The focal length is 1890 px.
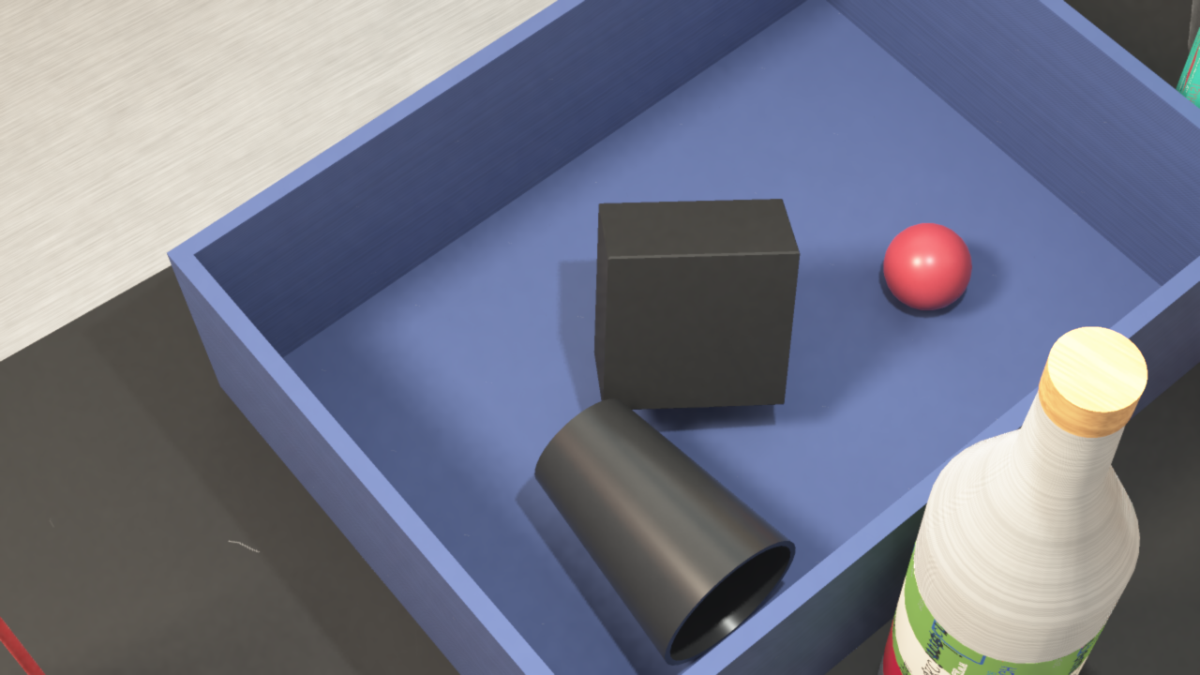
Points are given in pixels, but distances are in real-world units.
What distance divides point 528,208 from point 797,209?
0.455 ft

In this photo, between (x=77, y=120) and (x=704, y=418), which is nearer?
(x=704, y=418)

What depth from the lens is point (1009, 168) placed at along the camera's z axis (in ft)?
3.221

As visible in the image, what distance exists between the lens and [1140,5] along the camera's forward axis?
40.91 inches

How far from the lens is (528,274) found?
956 millimetres

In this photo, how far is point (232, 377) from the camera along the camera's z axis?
0.881m

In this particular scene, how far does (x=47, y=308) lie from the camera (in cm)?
180.5

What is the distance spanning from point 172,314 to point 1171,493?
49.6cm

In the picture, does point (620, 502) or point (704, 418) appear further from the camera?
point (704, 418)

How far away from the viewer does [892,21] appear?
1.000m

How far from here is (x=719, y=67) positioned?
102.0 cm

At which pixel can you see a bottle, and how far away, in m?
(1028,530), 0.636 m

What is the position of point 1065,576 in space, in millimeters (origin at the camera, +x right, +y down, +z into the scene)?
(159, 82, 646)

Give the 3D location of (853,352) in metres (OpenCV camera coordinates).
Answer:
(0.125, 0.007, 0.928)

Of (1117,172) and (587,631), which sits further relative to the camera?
(1117,172)

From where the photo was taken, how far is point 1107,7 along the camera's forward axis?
103.9cm

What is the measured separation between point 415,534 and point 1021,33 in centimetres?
39.1

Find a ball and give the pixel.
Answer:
(927, 266)

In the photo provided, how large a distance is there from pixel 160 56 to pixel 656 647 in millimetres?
1311
